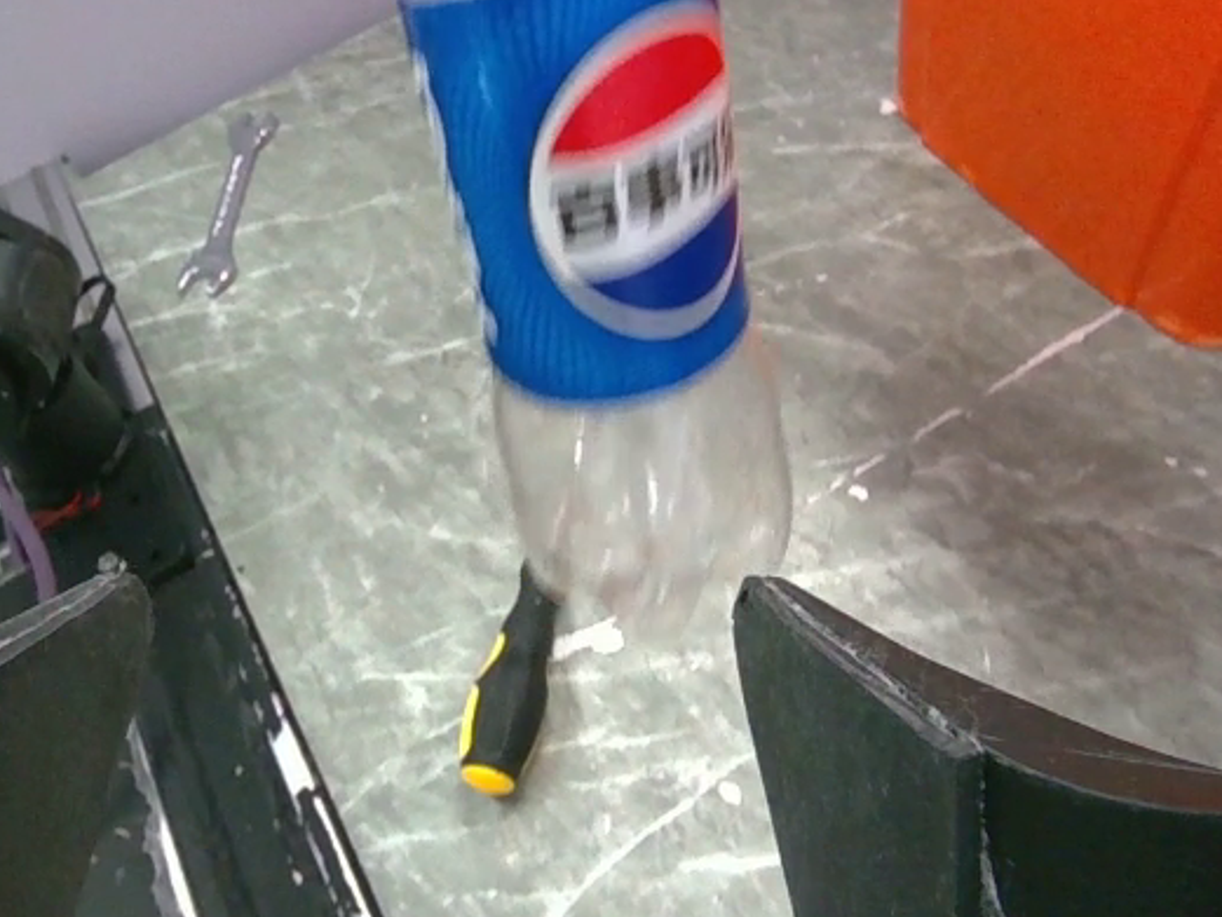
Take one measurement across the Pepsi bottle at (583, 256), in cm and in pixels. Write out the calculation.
Real size: about 4.7 cm
Opposite edges: (479, 281), (737, 220)
Size in pixels = sqrt((737 - 479)^2 + (281 - 220)^2) = 265 px
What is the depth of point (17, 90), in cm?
68.2
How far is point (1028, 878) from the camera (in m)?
0.070
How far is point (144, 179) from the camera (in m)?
0.696
